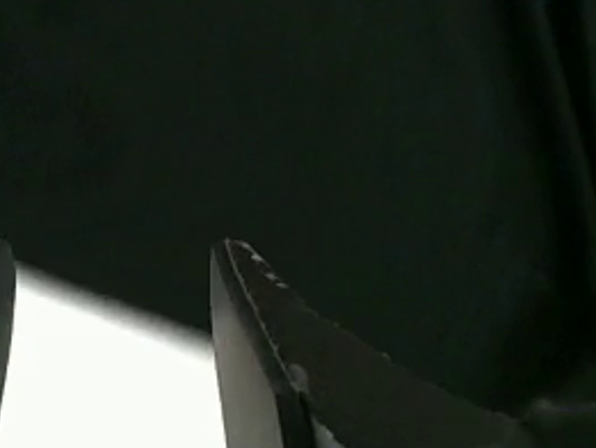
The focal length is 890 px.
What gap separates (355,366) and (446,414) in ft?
0.050

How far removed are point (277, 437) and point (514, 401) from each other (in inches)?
12.56

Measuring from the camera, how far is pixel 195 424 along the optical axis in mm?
274

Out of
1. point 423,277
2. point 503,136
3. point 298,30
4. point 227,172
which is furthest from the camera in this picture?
point 503,136

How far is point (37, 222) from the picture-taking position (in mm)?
237

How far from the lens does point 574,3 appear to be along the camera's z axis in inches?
17.48

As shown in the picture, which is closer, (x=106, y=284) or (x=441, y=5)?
(x=106, y=284)

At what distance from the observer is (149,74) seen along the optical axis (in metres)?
0.266

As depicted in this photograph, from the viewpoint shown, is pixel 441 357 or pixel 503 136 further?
pixel 503 136

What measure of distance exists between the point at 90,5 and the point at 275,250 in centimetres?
10.1

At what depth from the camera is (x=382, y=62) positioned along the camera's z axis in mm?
345

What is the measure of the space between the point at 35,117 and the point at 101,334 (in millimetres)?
65

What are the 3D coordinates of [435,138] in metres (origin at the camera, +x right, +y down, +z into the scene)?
(0.053, -0.034, 0.366)

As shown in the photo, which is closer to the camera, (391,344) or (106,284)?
(106,284)

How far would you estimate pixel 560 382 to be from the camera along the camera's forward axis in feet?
1.345

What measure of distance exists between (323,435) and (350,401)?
10 millimetres

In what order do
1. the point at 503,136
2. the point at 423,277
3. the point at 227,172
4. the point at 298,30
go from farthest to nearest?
the point at 503,136, the point at 423,277, the point at 298,30, the point at 227,172

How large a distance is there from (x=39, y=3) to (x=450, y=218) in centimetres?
19.5

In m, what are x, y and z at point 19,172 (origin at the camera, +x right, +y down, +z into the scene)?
(-0.075, -0.014, 0.233)

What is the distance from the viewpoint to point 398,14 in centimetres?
35.4

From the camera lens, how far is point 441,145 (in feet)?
1.209

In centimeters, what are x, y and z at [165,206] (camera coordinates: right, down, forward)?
(-4.0, -0.5, 26.7)

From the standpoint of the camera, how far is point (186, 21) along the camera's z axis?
27.7 cm
